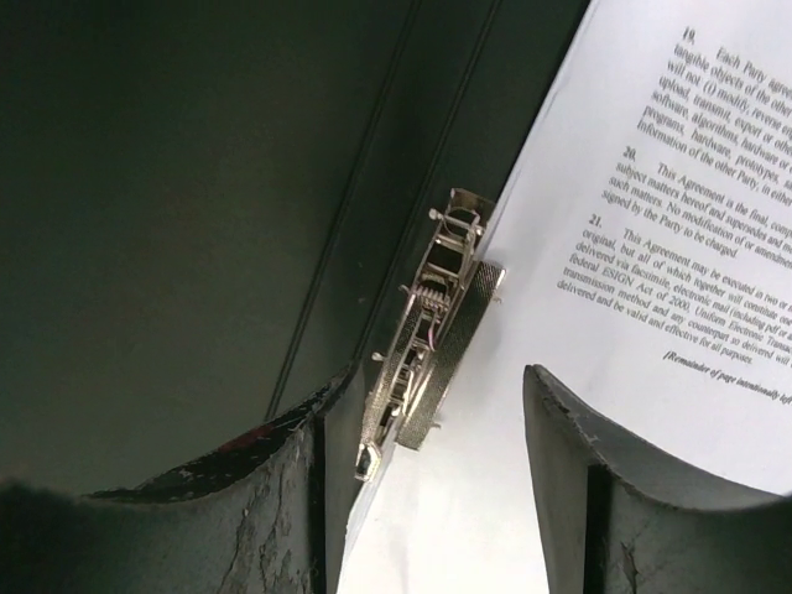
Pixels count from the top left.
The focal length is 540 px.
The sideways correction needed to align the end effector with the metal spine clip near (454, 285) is 0.3 centimeters right.
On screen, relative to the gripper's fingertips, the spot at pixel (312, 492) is lower.
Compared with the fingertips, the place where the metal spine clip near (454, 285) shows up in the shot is higher.
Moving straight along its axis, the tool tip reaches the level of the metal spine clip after 3.1 centimeters.
